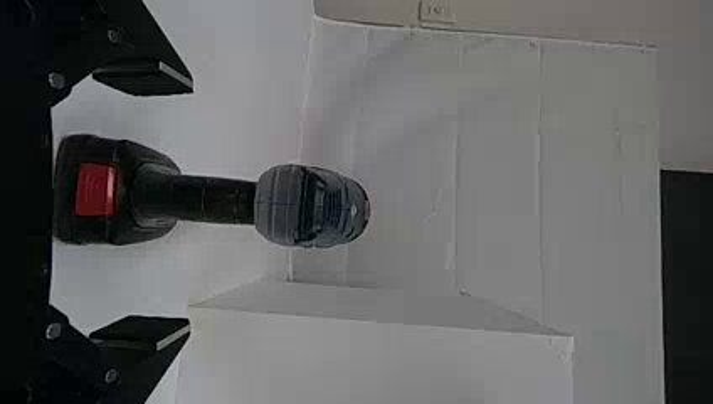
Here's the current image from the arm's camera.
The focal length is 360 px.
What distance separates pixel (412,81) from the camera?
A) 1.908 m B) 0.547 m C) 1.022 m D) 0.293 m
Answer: C
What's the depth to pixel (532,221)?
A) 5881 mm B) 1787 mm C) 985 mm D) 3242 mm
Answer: C
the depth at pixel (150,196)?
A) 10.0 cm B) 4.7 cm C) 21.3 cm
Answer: C
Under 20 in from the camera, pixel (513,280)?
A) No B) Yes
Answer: A
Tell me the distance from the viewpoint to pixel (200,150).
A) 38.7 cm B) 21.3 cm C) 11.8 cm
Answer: A
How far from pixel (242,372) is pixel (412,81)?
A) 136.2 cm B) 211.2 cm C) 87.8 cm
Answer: C
